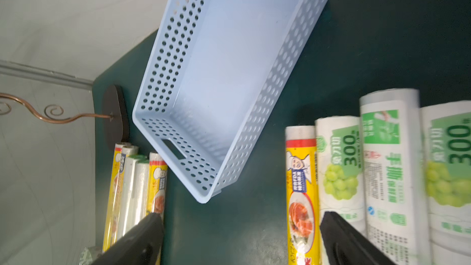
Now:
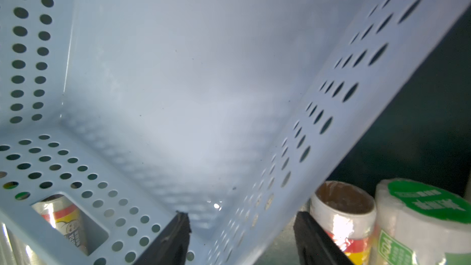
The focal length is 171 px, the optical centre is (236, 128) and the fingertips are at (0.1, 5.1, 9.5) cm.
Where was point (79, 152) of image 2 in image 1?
[176, 128]
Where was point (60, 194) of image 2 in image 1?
[169, 139]
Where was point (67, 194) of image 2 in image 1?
[171, 140]
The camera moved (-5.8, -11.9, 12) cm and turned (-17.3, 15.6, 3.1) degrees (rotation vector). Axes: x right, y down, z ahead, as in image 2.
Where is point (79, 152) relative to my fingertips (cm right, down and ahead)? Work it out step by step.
Match in image 1: (176, 128)
Lens distortion: small
With the camera's turn undone = (176, 128) rotated by (17.3, -15.6, -3.1) degrees = (110, 76)
Parallax in y = 76 − 152 = -76 px
Pixels from centre = 76 − 128 = -52 px
Depth = (focal length × move down − pixels from centre × move ahead) / parallax = (171 × (-11.9) − (-52) × 12) / (-76) = (-2034.9 − (-624)) / (-76) = -1410.9 / (-76) = 18.6 cm
Right of the camera ≈ -17.2 cm
Down from the camera ≈ 2.4 cm
Offset = (right, down, depth) − fingertips = (-17.2, 2.4, 18.6) − (0.1, 5.1, 9.5) = (-17.3, -2.7, 9.1) cm
Between the fingers? no
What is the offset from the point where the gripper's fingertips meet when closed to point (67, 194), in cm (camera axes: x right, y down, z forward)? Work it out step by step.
Match in image 1: (171, 140)
Lens distortion: small
With the camera's turn undone = (171, 140) rotated by (17.3, -15.6, -3.1) degrees = (107, 91)
Parallax in y = 91 − 194 = -103 px
Pixels from centre = 91 − 128 = -37 px
Depth = (focal length × move down − pixels from centre × move ahead) / parallax = (171 × (-11.9) − (-37) × 12) / (-103) = (-2034.9 − (-444)) / (-103) = -1590.9 / (-103) = 15.4 cm
Right of the camera ≈ -15.3 cm
Down from the camera ≈ 5.6 cm
Offset = (right, down, depth) − fingertips = (-15.3, 5.6, 15.4) − (0.1, 5.1, 9.5) = (-15.4, 0.5, 5.9) cm
Between the fingers? no
